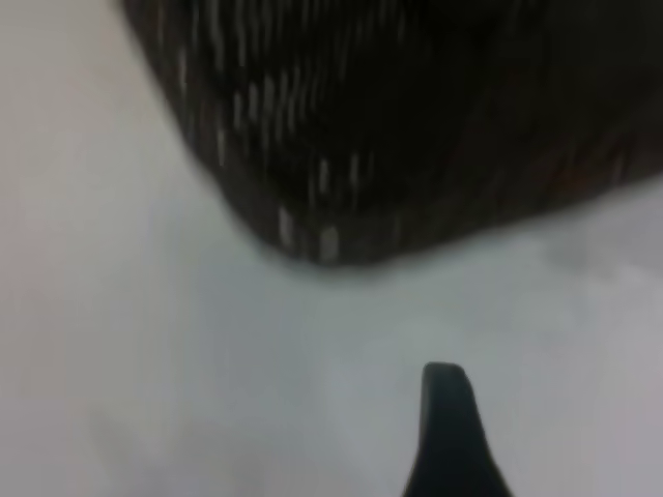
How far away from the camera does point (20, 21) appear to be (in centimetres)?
28.8

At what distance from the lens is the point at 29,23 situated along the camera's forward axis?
0.29 metres

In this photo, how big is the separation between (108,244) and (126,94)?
0.08 metres

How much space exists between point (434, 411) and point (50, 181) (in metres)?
0.27

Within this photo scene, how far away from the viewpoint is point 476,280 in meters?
0.25

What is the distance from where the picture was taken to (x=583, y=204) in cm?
22.1

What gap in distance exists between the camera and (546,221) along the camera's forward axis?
23.0 centimetres

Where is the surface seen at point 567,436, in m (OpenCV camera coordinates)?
(0.097, 0.073, 0.255)

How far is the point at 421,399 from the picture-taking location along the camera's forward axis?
277 millimetres

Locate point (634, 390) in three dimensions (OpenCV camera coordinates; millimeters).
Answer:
(116, 51, 238)

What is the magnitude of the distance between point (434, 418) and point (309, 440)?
0.720ft

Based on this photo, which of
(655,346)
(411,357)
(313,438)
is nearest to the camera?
(655,346)

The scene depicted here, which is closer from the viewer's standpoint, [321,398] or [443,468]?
[443,468]

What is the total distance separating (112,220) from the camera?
0.31 meters

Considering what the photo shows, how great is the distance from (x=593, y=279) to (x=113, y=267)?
22.3cm

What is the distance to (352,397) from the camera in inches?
11.46

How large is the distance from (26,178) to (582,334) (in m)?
0.27

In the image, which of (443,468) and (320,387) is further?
(320,387)

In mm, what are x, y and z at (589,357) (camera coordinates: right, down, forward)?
(100, 39, 241)

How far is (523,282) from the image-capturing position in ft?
0.79

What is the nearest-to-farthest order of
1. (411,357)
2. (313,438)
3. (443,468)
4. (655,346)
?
(443,468), (655,346), (411,357), (313,438)

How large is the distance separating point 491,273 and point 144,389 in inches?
7.93
